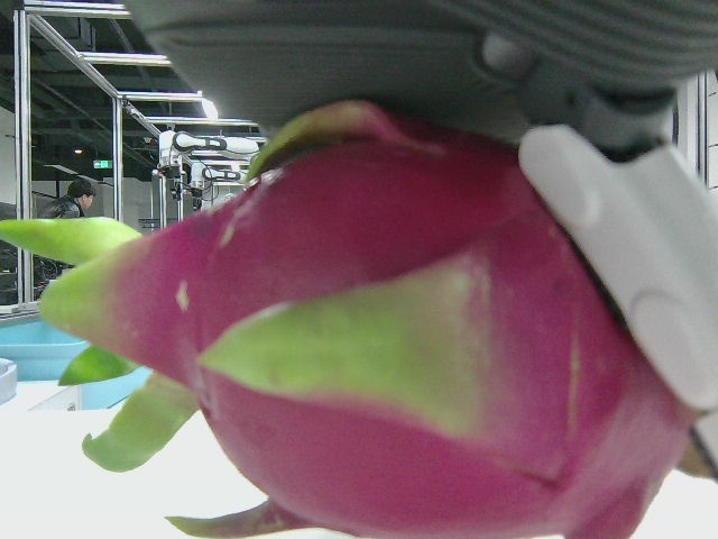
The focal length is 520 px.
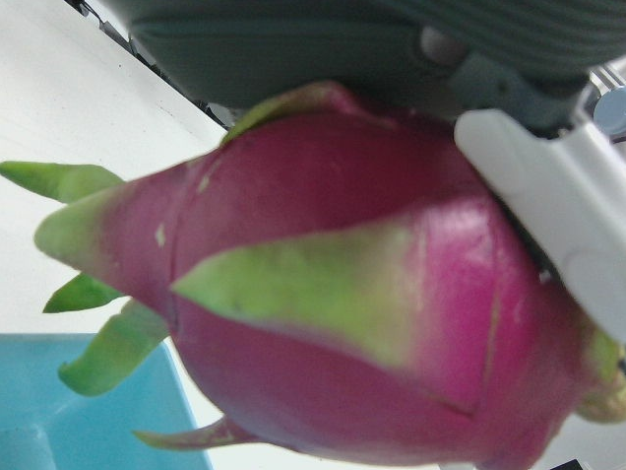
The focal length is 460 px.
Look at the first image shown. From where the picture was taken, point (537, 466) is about 0.079 m away.
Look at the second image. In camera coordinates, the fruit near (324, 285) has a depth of 0.079 m.
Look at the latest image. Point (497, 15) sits 0.065 m from the camera.
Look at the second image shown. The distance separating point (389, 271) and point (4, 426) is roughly 0.307 m.
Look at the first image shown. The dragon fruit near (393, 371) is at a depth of 0.077 m.
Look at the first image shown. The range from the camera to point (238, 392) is 0.085 m.
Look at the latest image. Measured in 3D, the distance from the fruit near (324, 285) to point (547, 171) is 0.041 m.
